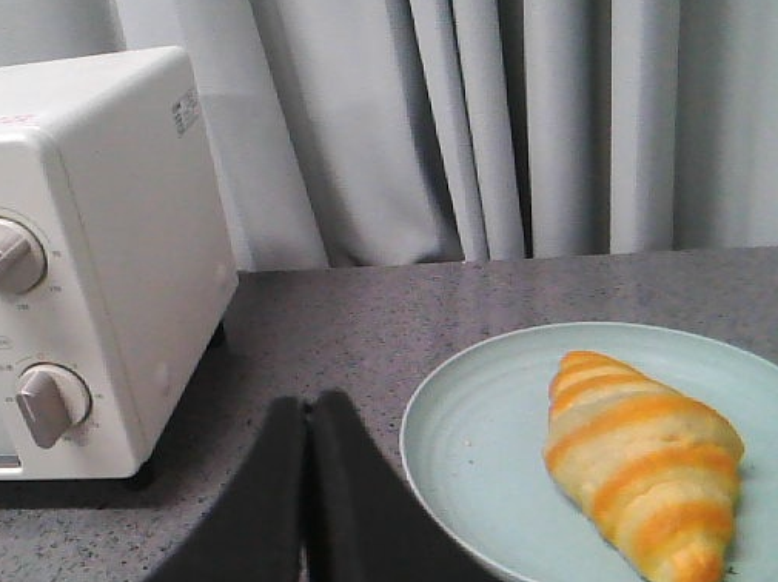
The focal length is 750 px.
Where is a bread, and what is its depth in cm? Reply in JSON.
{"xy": [646, 465], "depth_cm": 31.8}
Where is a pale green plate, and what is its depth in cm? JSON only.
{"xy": [481, 462], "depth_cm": 39.2}
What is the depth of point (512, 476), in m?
0.379
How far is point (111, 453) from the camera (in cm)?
38.3
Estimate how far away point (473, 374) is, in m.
0.444
